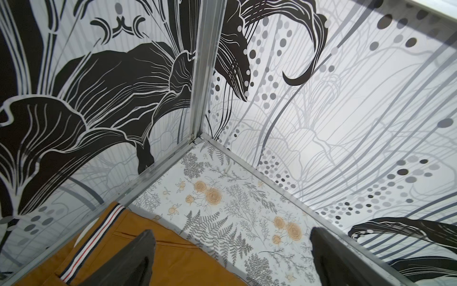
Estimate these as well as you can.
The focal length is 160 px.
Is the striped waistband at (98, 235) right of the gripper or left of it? left
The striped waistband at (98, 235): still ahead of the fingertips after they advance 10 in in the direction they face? No
